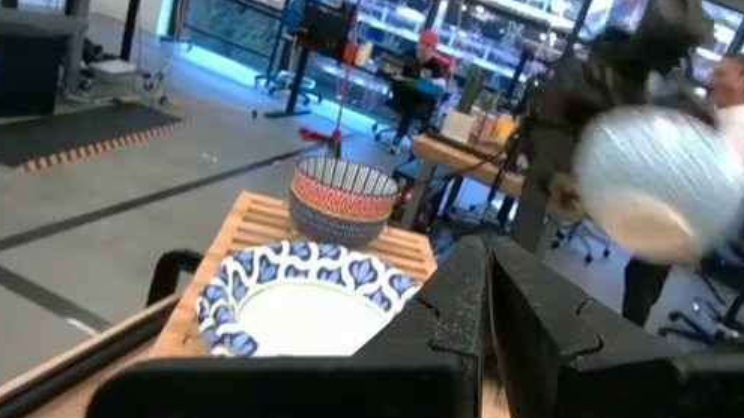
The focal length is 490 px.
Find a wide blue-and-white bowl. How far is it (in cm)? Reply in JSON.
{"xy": [298, 298], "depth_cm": 42.2}
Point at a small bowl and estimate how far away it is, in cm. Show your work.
Pixel: (341, 191)
Edge pixels: (291, 191), (389, 213)
Apparent size = sqrt((389 - 291)^2 + (213 - 191)^2) = 100 px
Actual size ≈ 11.2 cm
Depth = focal length * actual size / apparent size = 490 * 11.2 / 100 = 54.9 cm
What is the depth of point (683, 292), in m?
3.89
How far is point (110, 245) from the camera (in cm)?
223.0
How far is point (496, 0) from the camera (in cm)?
499.1
